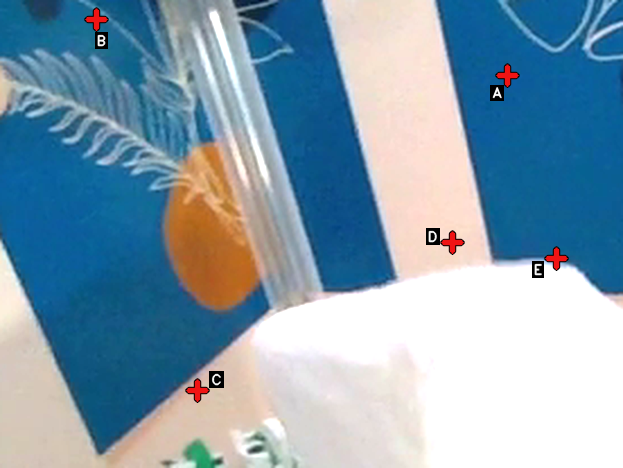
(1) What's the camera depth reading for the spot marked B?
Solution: The estimated depth of the spot marked B from the camera is 791 mm.
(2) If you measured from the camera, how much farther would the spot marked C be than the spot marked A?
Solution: The additional distance from the camera to the spot marked C, beyond the spot marked A, is 129 mm.
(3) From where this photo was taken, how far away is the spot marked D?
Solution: The distance from the camera to the spot marked D is 844 mm.
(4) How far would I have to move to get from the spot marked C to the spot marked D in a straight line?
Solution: The direct distance between the spot marked C and the spot marked D works out to 278 mm.
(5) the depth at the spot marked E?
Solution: The spot marked E lies at roughly 786 mm from the camera.
